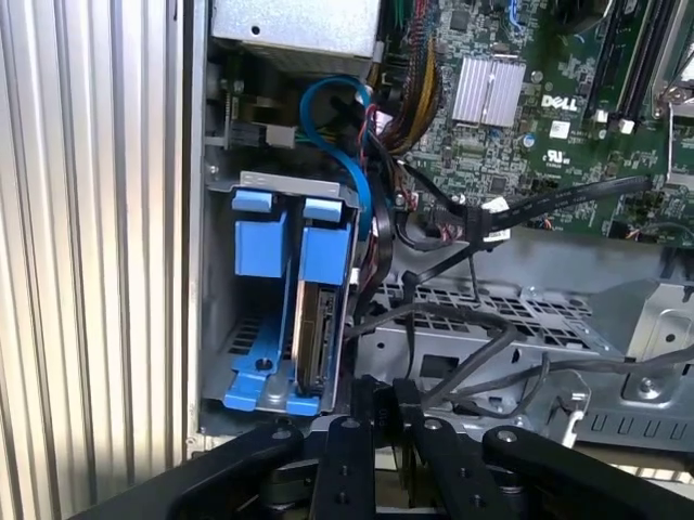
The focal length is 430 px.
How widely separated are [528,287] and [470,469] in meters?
0.301

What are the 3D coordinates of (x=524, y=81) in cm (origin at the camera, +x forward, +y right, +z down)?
(29.8, 12.4, -12.8)

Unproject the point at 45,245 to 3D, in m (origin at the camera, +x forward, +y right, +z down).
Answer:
(0.360, -0.257, -0.016)

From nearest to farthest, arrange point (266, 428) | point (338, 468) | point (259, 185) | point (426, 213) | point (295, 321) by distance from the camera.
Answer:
point (338, 468), point (266, 428), point (259, 185), point (295, 321), point (426, 213)

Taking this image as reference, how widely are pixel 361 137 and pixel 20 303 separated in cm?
35.0

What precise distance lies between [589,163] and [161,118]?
328mm

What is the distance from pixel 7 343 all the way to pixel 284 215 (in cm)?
35.4

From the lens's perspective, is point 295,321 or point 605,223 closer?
point 295,321

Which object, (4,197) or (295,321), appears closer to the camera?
(295,321)

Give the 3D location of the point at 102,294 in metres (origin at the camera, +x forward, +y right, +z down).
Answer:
(0.375, -0.217, 0.026)

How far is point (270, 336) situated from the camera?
0.289 metres

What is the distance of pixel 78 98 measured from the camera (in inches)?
12.77

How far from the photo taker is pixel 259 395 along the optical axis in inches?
8.94

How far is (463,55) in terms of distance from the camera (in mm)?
293

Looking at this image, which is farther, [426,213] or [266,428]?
[426,213]

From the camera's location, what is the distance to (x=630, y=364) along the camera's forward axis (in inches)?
9.34

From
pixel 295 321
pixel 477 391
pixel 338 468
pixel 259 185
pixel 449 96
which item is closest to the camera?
pixel 338 468

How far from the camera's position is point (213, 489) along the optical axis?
9.1 cm

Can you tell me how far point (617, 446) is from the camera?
0.299 metres

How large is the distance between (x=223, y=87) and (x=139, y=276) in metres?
0.237

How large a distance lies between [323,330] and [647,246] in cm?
29.4

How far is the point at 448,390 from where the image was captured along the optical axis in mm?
270

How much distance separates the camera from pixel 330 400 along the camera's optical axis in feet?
0.742
